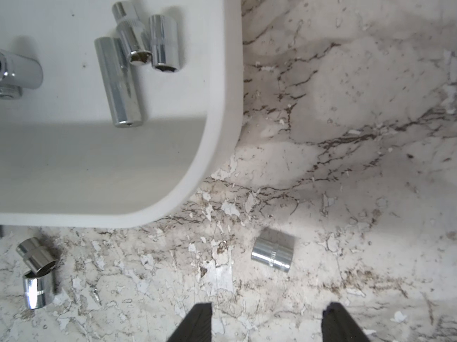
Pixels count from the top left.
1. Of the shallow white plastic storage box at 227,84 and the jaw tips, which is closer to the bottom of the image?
The jaw tips are closer to the bottom edge than the shallow white plastic storage box at 227,84.
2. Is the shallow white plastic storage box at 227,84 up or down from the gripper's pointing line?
It's up.
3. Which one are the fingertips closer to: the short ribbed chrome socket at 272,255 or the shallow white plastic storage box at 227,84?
Pretty sure it's the short ribbed chrome socket.
